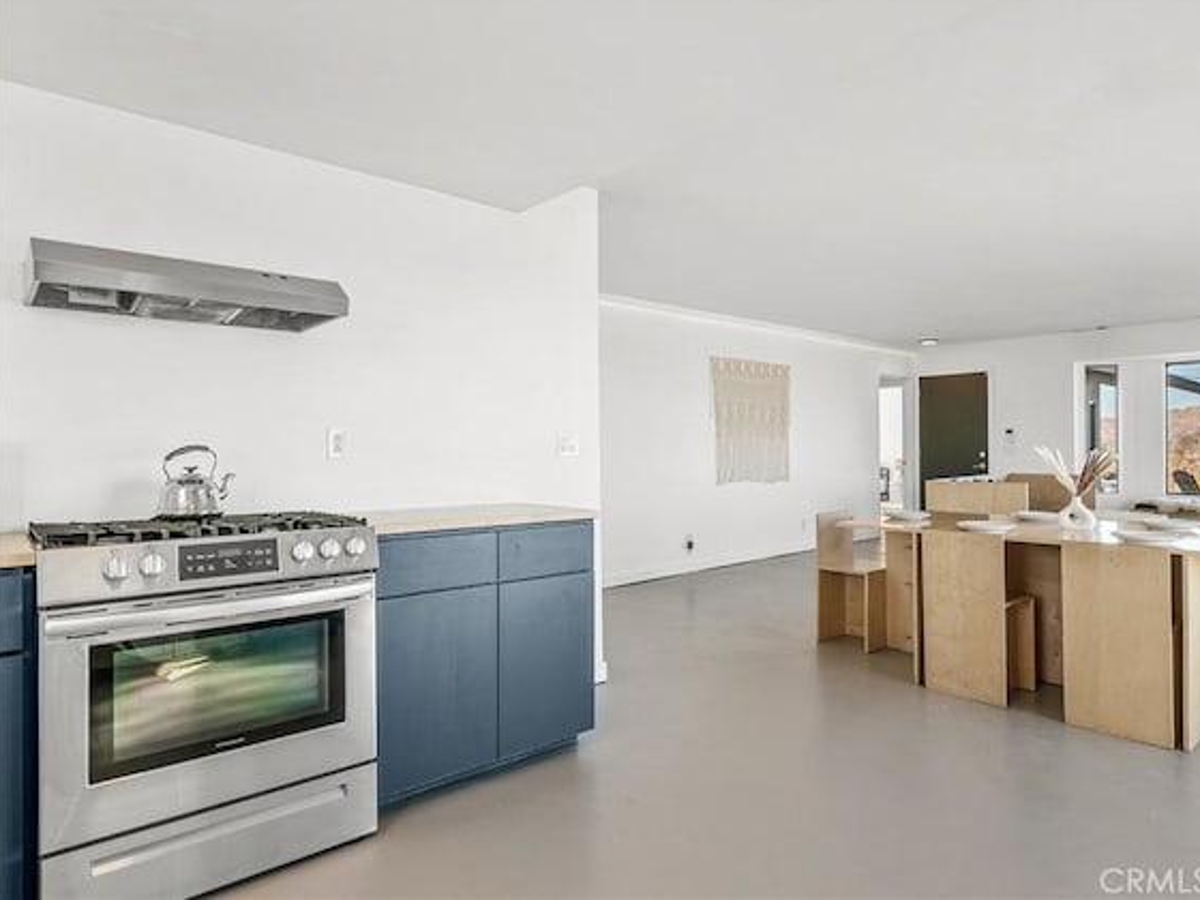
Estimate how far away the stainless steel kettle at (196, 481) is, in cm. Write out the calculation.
Edges: (162, 476), (234, 476)
True span ≈ 22.9 cm
Span in the image = 234 - 162 = 72 px
Focal length ≈ 760 px
Depth = focal length × true span / span in the image = 760 × 22.9 / 72 = 241.7 cm
